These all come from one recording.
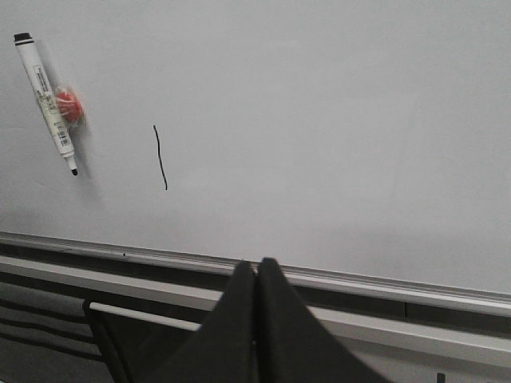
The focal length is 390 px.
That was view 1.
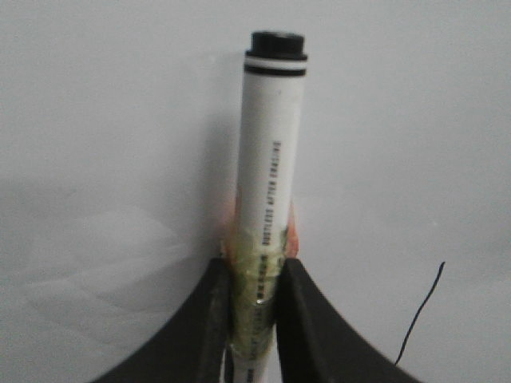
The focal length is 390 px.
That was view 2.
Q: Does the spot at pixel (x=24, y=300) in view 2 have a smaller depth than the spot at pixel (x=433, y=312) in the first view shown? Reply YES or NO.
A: YES
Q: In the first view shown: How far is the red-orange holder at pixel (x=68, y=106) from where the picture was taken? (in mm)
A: 378 mm
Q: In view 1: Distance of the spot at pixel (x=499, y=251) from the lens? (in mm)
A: 290 mm
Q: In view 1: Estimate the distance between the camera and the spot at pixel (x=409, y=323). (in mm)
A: 351 mm
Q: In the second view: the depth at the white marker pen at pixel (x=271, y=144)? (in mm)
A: 90 mm
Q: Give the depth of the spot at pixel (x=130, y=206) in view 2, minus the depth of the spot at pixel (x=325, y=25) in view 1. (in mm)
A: -151 mm
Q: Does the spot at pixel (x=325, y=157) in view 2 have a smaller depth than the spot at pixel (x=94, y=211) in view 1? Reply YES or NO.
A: YES
